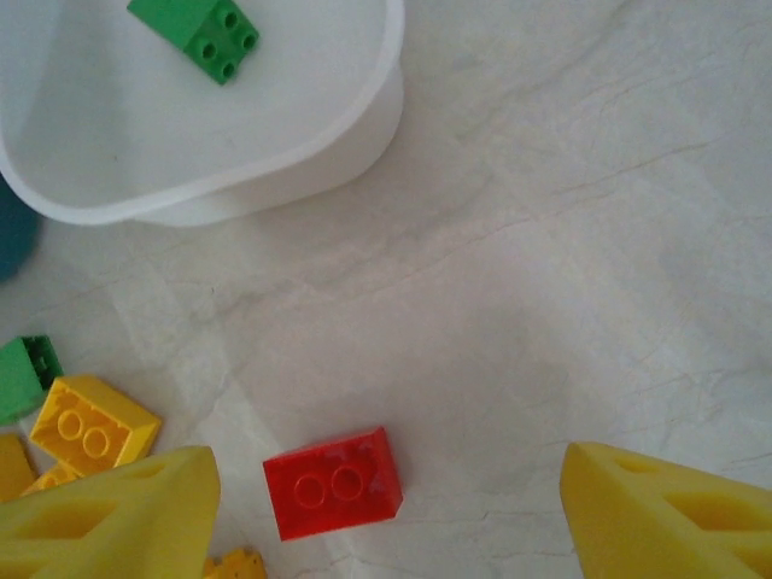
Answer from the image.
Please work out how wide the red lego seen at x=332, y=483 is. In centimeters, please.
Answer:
Around 3.2 cm.
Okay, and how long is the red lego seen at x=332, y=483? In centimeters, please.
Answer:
Around 5.1 cm.
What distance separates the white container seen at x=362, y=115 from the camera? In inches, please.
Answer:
Around 5.8 in.
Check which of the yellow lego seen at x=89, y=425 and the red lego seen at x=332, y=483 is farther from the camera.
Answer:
The yellow lego.
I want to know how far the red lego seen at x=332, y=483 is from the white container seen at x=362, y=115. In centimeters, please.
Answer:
Around 13.5 cm.
